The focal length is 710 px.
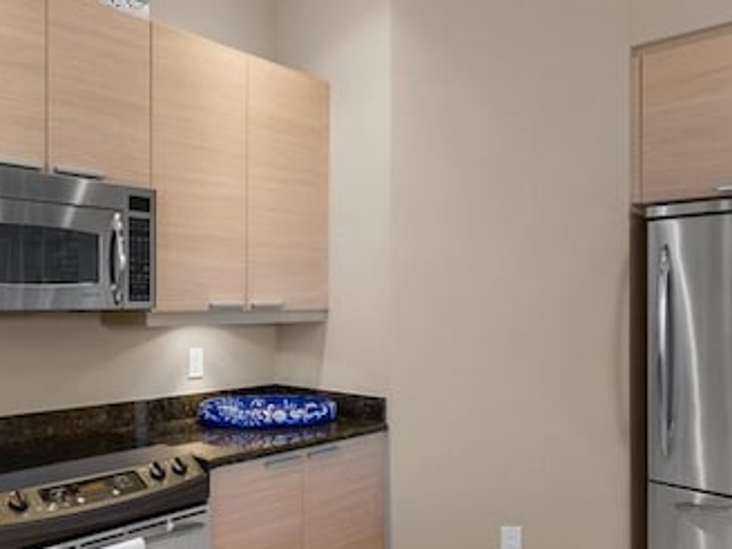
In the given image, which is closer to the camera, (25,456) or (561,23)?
(25,456)

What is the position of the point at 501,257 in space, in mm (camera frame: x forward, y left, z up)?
(2973, -512, 58)

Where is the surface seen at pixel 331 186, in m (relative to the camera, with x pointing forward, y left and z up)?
(3.13, 0.16, 0.38)

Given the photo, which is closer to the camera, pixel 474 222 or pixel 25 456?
pixel 25 456

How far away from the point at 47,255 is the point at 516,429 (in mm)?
1908

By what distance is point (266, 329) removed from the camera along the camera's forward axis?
10.8ft

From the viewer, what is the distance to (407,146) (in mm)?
2976

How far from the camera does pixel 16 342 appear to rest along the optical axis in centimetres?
228

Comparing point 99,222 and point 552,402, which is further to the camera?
point 552,402

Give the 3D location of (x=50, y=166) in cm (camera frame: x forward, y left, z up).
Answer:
(206, 95, 33)

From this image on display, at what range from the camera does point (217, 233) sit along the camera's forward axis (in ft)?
8.59

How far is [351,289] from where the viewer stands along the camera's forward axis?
304cm

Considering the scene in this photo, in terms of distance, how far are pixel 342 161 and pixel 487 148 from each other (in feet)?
1.92

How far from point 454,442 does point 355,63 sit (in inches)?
63.6

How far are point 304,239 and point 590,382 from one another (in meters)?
1.25

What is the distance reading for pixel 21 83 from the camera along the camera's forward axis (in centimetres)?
199

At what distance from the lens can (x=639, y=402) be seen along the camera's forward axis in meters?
3.03

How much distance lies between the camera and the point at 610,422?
9.68ft

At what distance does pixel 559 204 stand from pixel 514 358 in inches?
24.5

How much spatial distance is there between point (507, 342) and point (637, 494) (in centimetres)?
78

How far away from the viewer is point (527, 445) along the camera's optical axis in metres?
2.94
